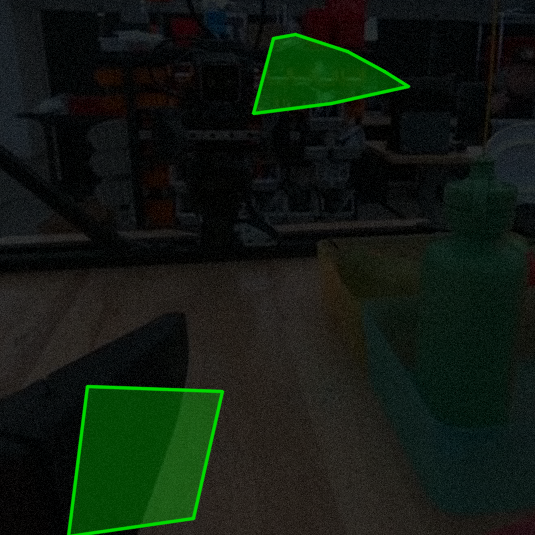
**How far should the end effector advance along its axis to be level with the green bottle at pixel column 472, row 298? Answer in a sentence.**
Depth-wise, along the approach, the green bottle at pixel column 472, row 298 lies in front of the fingers by 0.209 metres.

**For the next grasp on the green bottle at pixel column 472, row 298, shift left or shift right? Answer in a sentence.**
Compared with the jaws, the green bottle at pixel column 472, row 298 is off to the right.

